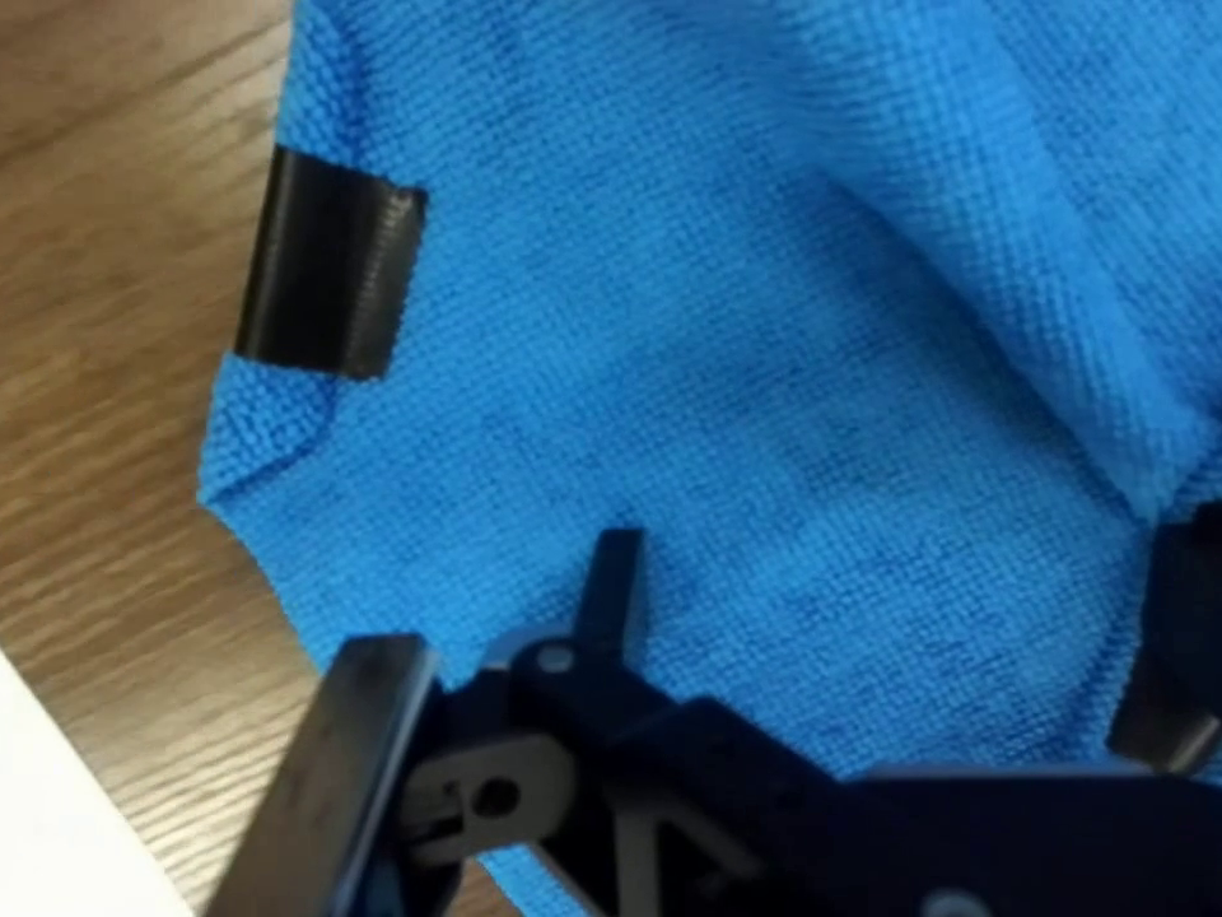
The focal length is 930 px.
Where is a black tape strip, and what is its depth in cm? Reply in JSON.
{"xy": [341, 220], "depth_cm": 14.1}
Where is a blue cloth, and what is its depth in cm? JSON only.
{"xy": [918, 284], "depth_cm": 14.9}
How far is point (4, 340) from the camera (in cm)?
14.8
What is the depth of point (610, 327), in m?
0.149
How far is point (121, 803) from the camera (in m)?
0.167
